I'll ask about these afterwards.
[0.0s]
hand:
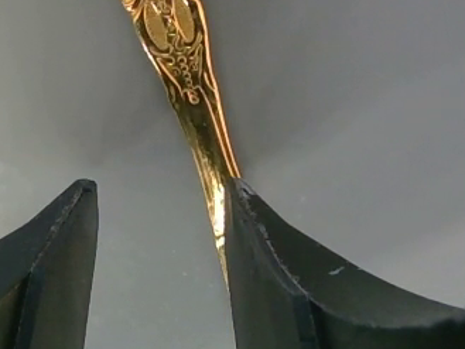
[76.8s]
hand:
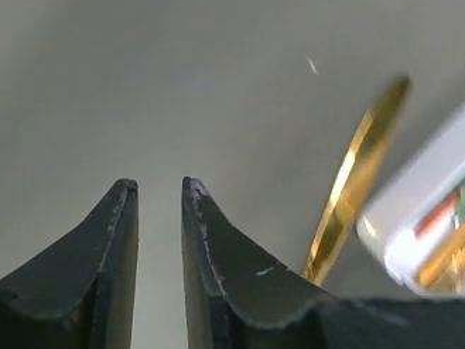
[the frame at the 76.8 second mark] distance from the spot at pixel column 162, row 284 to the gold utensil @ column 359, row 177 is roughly 13.4 cm
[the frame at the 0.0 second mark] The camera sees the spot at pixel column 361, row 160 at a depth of 16.3 cm.
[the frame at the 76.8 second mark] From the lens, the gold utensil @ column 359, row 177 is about 34.0 cm away.
